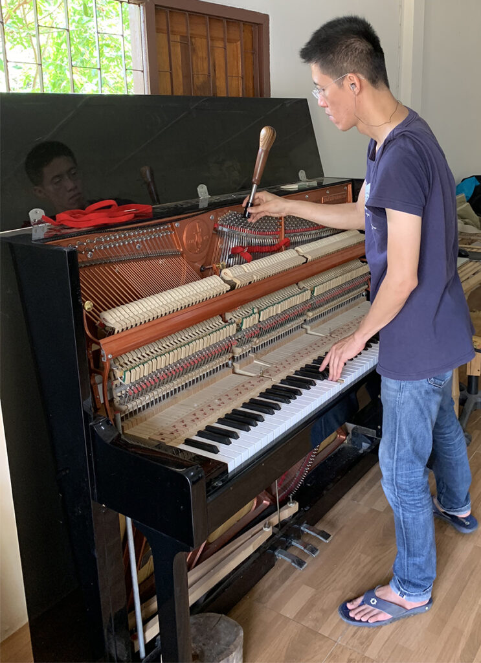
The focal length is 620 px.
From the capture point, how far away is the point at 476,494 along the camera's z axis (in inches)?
113

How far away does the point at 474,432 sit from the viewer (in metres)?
3.48

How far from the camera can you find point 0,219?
1637mm

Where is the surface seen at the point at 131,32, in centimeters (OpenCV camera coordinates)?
(-44, -120, 247)

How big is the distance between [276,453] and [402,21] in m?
3.86

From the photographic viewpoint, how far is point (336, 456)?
9.83 feet

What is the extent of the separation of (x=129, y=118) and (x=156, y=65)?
632 mm

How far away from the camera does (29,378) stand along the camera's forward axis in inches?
63.6

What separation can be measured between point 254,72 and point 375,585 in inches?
94.9

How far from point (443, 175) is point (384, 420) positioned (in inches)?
31.2

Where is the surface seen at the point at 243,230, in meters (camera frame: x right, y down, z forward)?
(0.01, -0.34, 2.10)

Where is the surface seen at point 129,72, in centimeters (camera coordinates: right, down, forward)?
(-46, -107, 255)

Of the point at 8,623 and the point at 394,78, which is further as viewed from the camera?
the point at 394,78

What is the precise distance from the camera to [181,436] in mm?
1647

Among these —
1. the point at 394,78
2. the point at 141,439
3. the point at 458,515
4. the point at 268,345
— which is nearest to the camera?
the point at 141,439

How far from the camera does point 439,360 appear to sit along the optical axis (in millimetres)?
1898

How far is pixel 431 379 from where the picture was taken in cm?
194

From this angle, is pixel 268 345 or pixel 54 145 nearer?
pixel 54 145

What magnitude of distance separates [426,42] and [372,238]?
3.72 metres

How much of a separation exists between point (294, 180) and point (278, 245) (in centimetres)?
57

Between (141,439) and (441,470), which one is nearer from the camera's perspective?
(141,439)

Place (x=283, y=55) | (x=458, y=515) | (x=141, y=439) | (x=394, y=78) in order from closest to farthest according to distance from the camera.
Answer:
(x=141, y=439) → (x=458, y=515) → (x=283, y=55) → (x=394, y=78)

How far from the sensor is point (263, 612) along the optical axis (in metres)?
2.23
